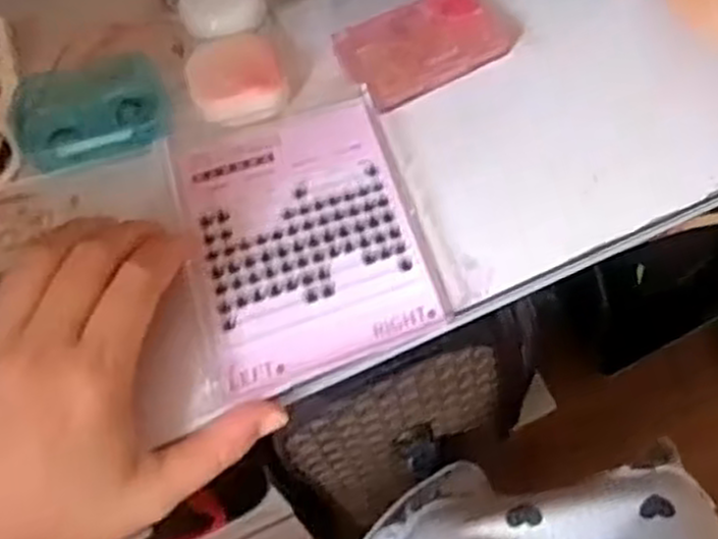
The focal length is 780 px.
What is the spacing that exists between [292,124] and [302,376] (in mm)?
137

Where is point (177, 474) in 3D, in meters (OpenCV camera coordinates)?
(-0.065, 0.076, 0.340)

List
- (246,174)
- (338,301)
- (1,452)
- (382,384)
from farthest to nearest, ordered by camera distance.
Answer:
(382,384) > (246,174) > (338,301) > (1,452)

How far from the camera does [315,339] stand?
367 millimetres

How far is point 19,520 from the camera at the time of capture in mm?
317

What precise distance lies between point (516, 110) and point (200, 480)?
0.230m

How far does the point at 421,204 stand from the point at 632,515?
0.360 meters

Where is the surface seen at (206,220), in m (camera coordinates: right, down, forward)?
(-0.069, -0.026, 0.400)

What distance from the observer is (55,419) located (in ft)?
1.052

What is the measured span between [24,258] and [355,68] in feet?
0.604

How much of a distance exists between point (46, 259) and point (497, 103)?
0.727 ft

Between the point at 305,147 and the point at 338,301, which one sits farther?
the point at 305,147

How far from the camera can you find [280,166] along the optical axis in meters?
0.413

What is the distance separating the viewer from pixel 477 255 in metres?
0.377

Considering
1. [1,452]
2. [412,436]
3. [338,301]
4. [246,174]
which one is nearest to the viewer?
[1,452]

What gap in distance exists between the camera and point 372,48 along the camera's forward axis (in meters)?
0.433

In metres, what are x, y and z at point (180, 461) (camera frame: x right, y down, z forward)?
(-0.064, 0.072, 0.342)

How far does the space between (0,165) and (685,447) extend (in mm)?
1065

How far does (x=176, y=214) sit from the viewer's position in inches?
15.82

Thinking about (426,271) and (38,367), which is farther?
(426,271)

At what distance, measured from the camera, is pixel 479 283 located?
370 mm

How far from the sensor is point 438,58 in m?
0.425

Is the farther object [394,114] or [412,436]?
[412,436]
